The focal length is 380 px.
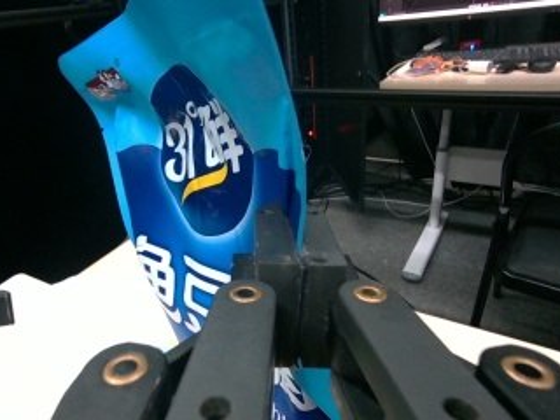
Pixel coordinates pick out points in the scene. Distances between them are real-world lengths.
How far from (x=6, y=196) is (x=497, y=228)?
137.6 cm

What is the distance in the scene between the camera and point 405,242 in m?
1.680

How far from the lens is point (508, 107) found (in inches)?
34.77

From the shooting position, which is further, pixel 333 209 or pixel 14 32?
pixel 333 209

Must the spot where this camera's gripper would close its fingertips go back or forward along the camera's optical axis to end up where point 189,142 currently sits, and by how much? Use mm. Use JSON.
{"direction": "forward", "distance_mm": 43}

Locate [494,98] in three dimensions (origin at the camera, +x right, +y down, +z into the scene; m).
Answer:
(0.483, -0.252, 0.892)

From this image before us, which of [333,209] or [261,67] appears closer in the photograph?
[261,67]

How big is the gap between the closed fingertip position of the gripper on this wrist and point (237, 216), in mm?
33

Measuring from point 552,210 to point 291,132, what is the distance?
1139 millimetres

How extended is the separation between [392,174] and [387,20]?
937 mm

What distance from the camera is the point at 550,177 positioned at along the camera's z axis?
768mm

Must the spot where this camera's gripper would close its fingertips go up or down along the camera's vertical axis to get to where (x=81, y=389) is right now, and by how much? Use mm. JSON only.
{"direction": "down", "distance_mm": 18}

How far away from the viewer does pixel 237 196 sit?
0.139 m

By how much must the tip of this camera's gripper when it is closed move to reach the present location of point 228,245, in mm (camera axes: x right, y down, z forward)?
(-21, 8, 36)

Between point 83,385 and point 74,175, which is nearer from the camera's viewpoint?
point 83,385

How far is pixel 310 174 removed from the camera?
2127 millimetres

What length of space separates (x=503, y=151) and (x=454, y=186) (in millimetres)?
389

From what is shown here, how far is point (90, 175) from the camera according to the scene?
1.416 meters

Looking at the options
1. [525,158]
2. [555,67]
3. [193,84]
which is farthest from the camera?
[555,67]

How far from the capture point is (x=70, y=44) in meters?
1.241

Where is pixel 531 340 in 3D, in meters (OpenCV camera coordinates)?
(0.757, 0.395, 1.201)

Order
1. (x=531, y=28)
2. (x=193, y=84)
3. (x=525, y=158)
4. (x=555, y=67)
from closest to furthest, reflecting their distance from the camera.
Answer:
(x=193, y=84) → (x=525, y=158) → (x=555, y=67) → (x=531, y=28)

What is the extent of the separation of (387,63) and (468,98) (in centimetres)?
83.7

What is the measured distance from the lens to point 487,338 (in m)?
0.446

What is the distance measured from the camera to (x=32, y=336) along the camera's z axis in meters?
0.465

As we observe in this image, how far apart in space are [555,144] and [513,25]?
3.439 feet

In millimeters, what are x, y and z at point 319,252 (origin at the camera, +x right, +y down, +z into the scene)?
(9, 10, 86)
